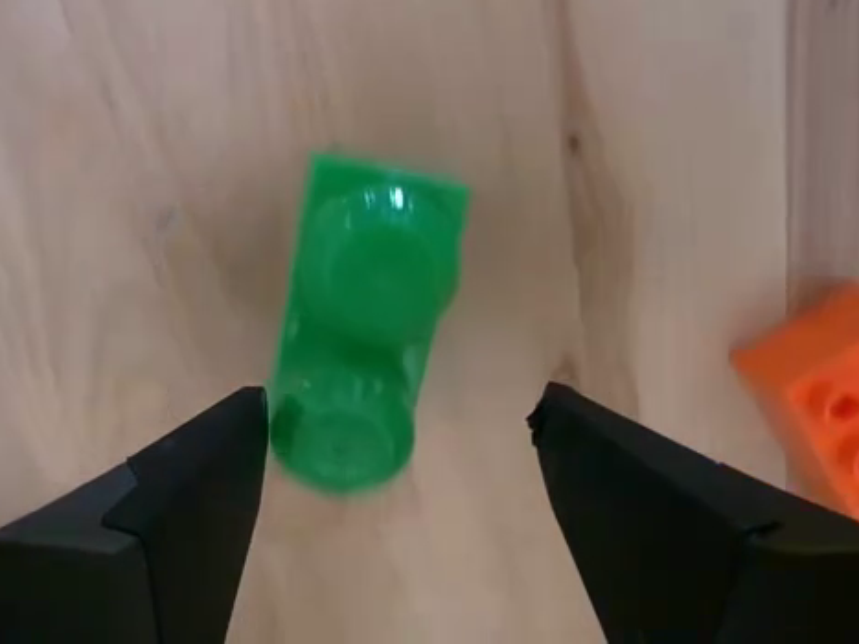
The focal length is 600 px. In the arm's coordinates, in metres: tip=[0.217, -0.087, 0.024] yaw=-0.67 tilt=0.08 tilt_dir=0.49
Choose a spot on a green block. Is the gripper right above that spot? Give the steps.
Green block: pixel (374, 273)
Going straight down, the gripper lands at: (404, 422)
Offset right in the picture ≈ -0.005 m
Offset up in the picture ≈ 0.028 m
Picture right, in the arm's axes = (cos(yaw), sin(yaw)) = (cos(-0.67), sin(-0.67)) = (0.784, -0.621)
Picture up, in the arm's axes = (-sin(yaw), cos(yaw)) = (0.621, 0.784)
Move = offset right * picture right + offset up * picture up = -0.005 * (0.784, -0.621) + 0.028 * (0.621, 0.784) = (0.013, 0.025) m
Target = tip + move = (0.217, -0.087) + (0.013, 0.025) = (0.230, -0.062) m
Distance to move = sqrt(0.013^2 + 0.025^2) = 0.028 m
Lined up (within 0.02 m)? 0.028 >= 0.02, so no
